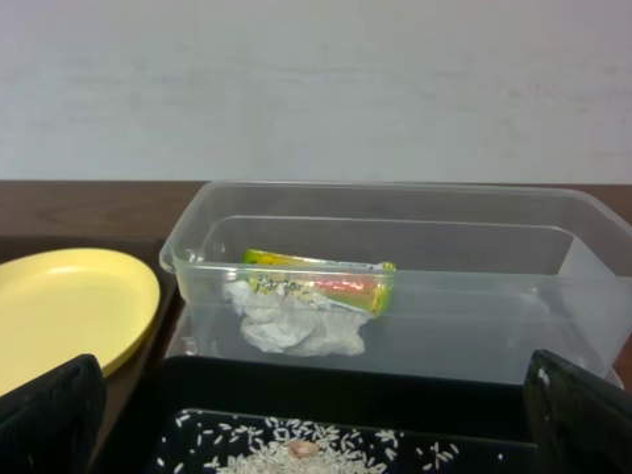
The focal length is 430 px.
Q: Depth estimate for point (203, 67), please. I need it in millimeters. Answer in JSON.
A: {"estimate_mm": 536}
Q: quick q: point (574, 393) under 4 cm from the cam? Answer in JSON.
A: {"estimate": false}
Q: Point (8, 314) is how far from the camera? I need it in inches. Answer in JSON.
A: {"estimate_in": 13.8}
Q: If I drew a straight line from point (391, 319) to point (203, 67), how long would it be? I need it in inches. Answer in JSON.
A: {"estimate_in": 16.4}
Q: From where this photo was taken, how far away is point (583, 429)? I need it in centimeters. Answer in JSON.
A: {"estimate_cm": 7.7}
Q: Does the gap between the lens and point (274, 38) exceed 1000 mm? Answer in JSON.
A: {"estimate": false}
